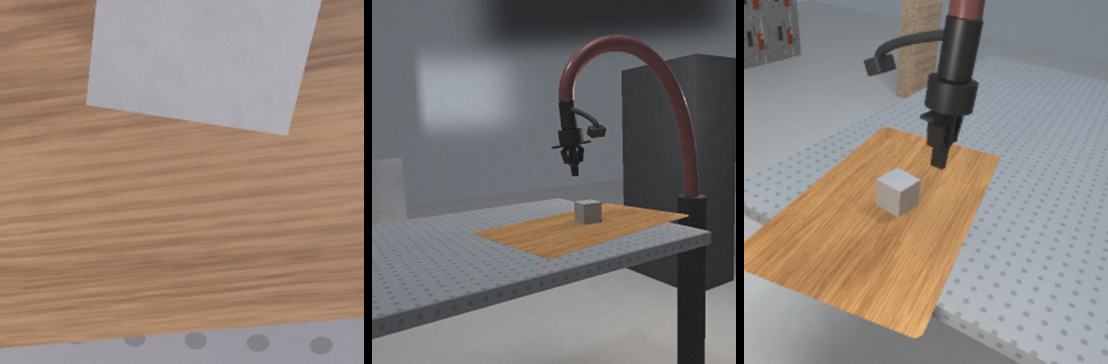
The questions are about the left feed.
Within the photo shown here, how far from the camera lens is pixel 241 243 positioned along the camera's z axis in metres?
0.259

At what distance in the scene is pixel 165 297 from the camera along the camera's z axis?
0.271 m

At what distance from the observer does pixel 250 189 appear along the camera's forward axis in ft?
0.820

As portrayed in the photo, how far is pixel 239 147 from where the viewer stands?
0.243m
